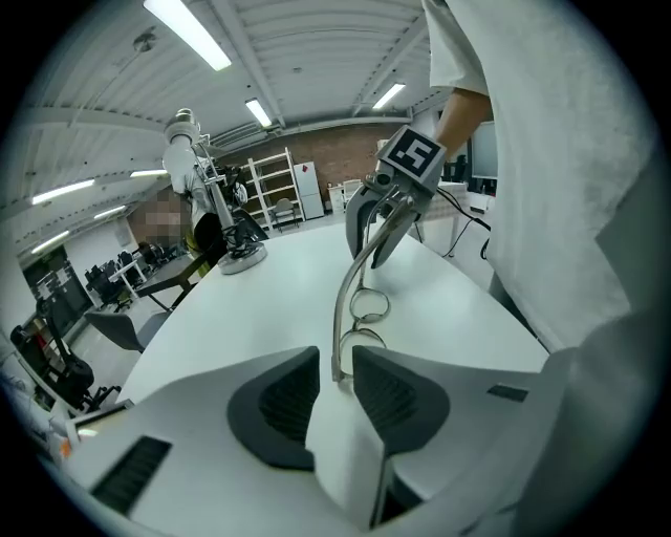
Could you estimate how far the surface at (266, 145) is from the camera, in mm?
3647 mm
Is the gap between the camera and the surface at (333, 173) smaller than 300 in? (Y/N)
Y
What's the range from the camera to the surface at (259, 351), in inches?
6.9 in
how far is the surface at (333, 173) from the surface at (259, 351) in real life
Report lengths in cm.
507.6 cm
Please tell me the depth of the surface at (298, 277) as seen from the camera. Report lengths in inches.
12.5 in
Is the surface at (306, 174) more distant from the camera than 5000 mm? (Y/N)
N
